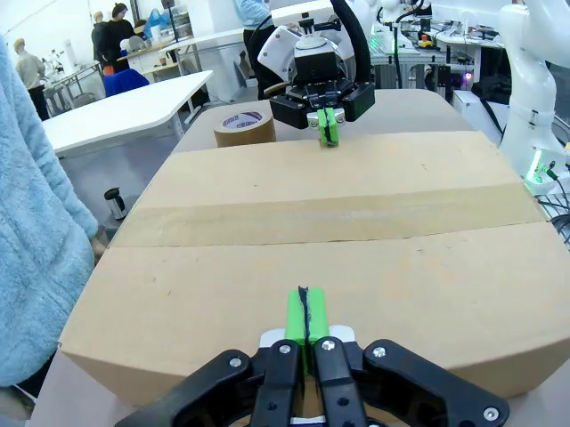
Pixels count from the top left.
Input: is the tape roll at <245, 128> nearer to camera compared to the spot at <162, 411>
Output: no
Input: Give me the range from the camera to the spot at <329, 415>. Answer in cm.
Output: 7.7 centimeters
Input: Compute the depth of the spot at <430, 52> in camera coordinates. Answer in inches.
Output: 70.4 inches
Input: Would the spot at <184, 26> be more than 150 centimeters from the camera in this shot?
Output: yes
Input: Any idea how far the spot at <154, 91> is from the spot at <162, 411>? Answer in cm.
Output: 134.5 centimeters
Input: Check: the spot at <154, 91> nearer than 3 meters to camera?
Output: yes
